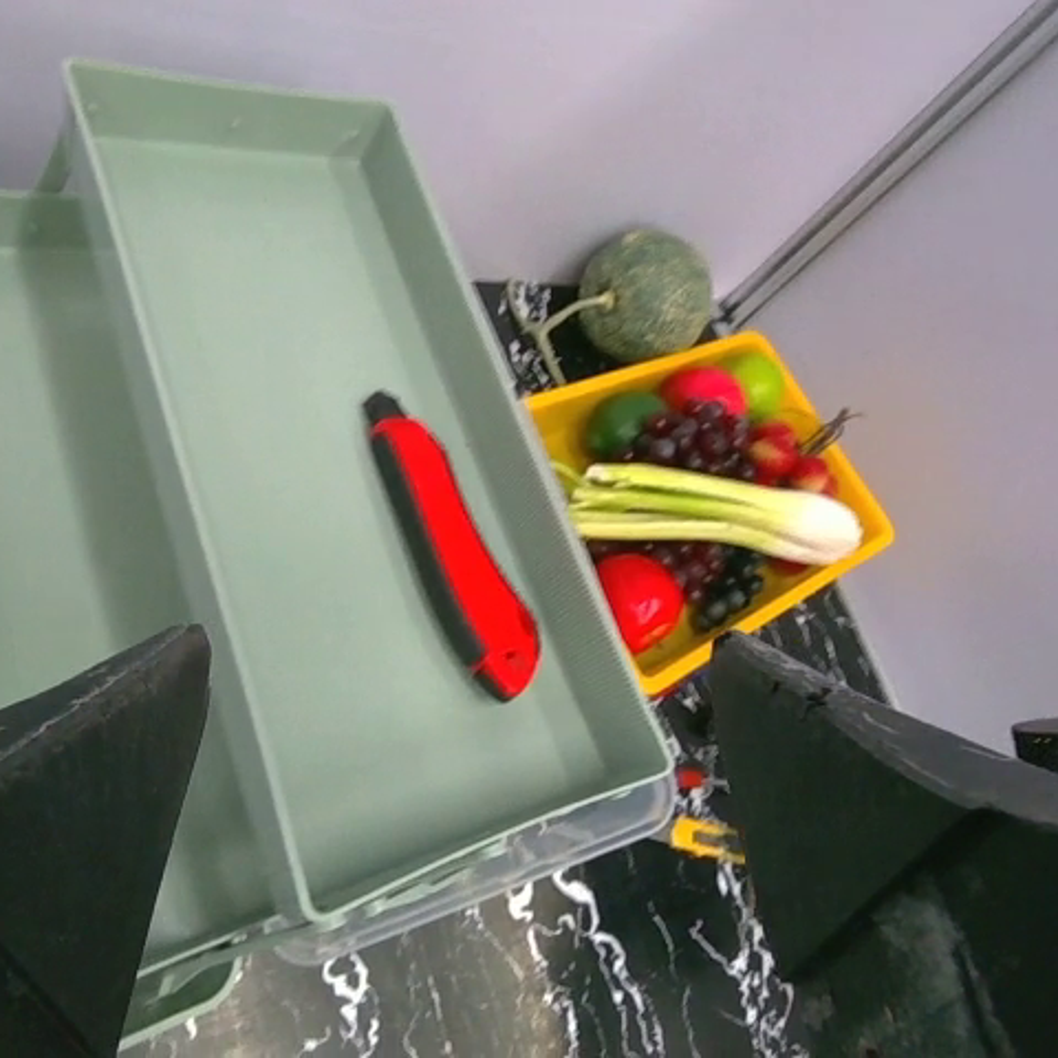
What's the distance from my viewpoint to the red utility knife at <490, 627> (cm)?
It's about 37.4 centimetres away.
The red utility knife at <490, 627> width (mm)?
About 31 millimetres, judging by the image.
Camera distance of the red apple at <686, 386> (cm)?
It's roughly 77.2 centimetres from the lens.
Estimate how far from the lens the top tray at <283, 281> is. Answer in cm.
It's 43.0 centimetres away.
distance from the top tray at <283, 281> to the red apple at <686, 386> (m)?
Around 0.448 metres.
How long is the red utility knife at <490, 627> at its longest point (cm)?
My estimate is 15.6 centimetres.
